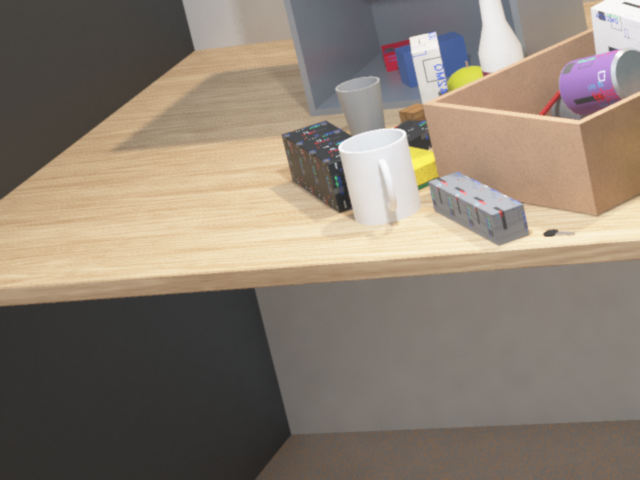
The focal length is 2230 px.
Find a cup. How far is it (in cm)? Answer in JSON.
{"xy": [362, 104], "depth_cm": 319.4}
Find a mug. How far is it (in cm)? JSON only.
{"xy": [380, 176], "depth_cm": 290.1}
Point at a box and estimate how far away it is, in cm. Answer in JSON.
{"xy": [479, 208], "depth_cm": 276.7}
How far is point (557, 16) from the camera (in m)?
3.43
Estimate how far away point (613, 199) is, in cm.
277.9
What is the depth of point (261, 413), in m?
4.21
